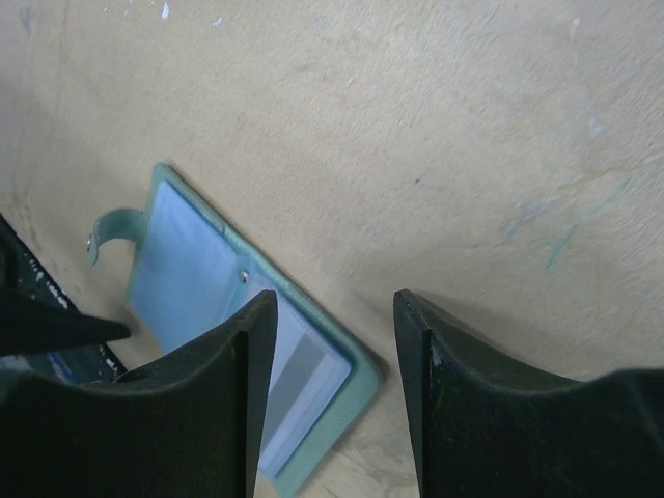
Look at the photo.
What's the range from the camera to point column 565, row 321?
1. 7.9 cm 2. 5.2 cm 3. 12.2 cm 4. 3.4 cm
3.

What's the range from the camera to point column 240, row 444?
1. 9.2 cm 2. 13.8 cm
1.

What's the range from the camera to point column 574, row 441?
1. 2.2 cm 2. 4.2 cm
2.

What's the range from the camera to point column 493, row 310?
1. 8.5 cm 2. 13.4 cm
2.

